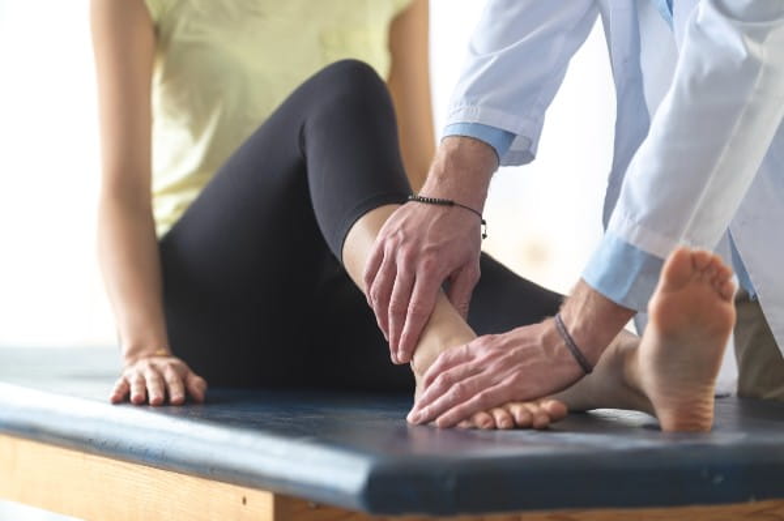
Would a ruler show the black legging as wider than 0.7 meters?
No

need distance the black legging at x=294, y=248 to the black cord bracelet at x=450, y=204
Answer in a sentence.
Going straight from the black legging at x=294, y=248 to the black cord bracelet at x=450, y=204 covers 0.35 meters.

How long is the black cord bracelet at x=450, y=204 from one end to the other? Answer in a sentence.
The true length of the black cord bracelet at x=450, y=204, not its pixel size, is 0.08 meters.

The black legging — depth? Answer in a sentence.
The picture puts the black legging at a depth of 2.37 meters.

